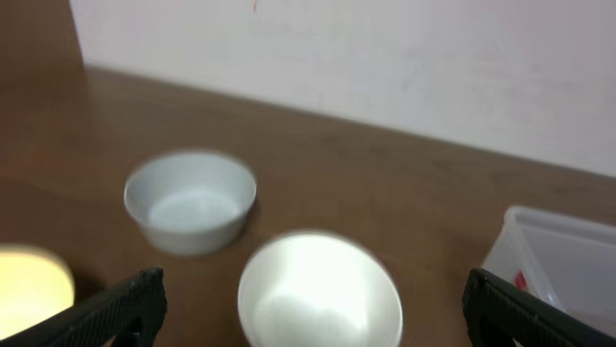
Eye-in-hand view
1. Break down the path from the hand to the white bowl near <320, 299> into its three gripper-frame parts. Report lengths in cm.
Shift 1.0cm right, 14.4cm down and 12.6cm forward.
